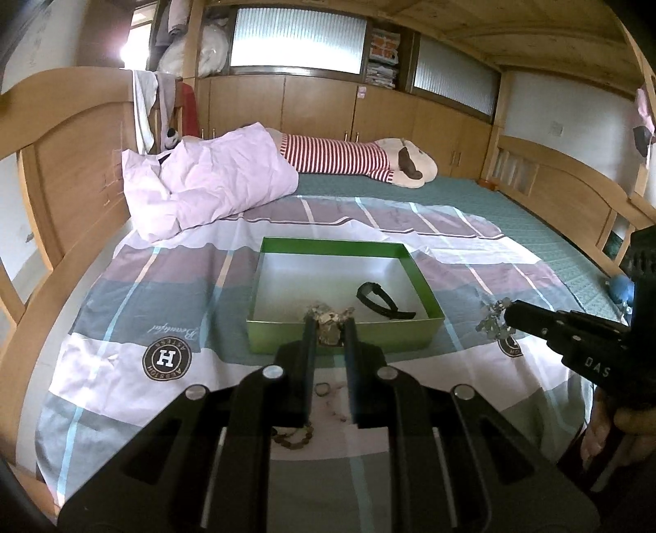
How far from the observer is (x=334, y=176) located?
109.8cm

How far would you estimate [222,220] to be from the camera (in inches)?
24.58

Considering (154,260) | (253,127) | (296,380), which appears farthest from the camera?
(253,127)

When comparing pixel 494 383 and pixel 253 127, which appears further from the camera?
pixel 253 127

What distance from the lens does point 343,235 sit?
0.640m

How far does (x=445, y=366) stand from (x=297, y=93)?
51.11 inches

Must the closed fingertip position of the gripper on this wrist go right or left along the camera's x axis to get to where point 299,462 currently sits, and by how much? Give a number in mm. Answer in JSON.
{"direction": "left", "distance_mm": 31}

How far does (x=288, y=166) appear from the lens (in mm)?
782

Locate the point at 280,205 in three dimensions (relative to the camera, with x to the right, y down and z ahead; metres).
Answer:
(-0.147, -0.169, 0.751)

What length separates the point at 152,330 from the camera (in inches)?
12.59

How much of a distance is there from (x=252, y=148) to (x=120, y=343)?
67.3 cm

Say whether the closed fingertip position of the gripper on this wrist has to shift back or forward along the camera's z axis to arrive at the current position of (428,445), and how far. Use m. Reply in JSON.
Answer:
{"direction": "back", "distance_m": 0.083}

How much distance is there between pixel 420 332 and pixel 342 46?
1.440 m

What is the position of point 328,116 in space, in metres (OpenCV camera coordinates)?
(0.003, -0.756, 1.176)

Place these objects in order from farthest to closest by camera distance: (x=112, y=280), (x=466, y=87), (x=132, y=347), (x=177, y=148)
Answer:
(x=466, y=87), (x=177, y=148), (x=112, y=280), (x=132, y=347)

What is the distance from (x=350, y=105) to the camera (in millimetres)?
1159

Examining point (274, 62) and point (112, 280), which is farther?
point (274, 62)

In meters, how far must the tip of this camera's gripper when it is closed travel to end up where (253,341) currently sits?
0.219

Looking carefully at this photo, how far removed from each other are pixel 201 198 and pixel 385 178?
818 millimetres

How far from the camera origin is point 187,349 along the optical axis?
31.0cm

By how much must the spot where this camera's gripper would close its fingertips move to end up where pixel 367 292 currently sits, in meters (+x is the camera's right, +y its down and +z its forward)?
(0.072, 0.025, 0.324)

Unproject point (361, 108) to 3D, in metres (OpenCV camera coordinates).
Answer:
(0.178, -0.821, 1.179)

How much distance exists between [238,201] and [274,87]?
2.651ft

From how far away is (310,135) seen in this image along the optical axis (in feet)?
4.002

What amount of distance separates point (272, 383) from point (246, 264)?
0.445 m

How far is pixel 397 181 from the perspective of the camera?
107.8 centimetres
